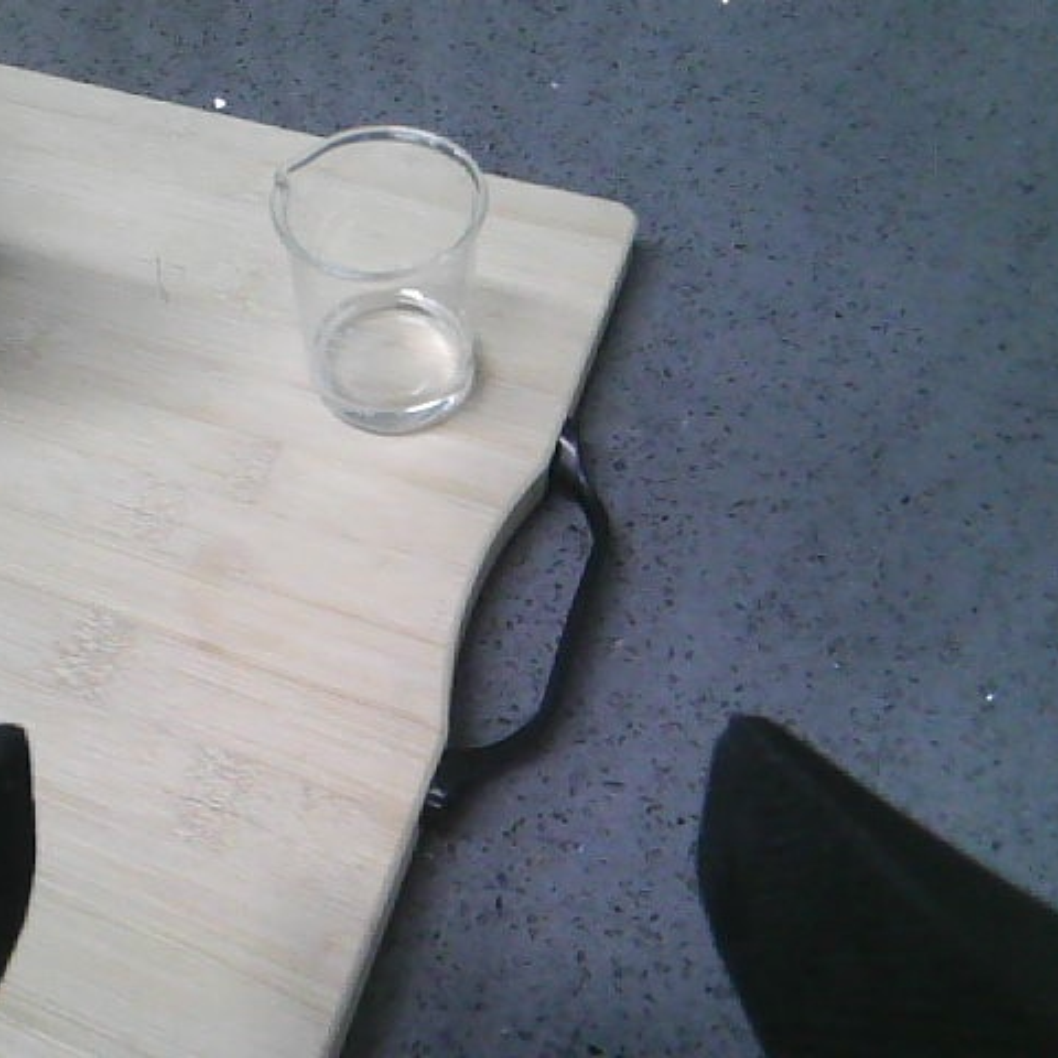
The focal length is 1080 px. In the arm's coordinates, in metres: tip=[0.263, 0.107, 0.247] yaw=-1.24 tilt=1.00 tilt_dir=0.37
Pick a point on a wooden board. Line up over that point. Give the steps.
Wooden board: at (47, 490)
Spot straight below the gripper: (440, 1036)
Error right in the image ≈ -0.091 m
Error up in the image ≈ 0.125 m
Image right, in the arm's axes = (cos(yaw), sin(yaw)) = (cos(-1.24), sin(-1.24)) = (0.325, -0.946)
Image up, in the arm's axes = (-sin(yaw), cos(yaw)) = (0.946, 0.325)
Move = error right · image right + error up · image up = -0.091 · (0.325, -0.946) + 0.125 · (0.946, 0.325) = (0.089, 0.127) m
Goal = tip + move = (0.263, 0.107) + (0.089, 0.127) = (0.352, 0.234) m
Length of the move = √(0.089² + 0.127²) = 0.155 m
Already lined up (within 0.02 m)? 0.155 ≥ 0.02, so no
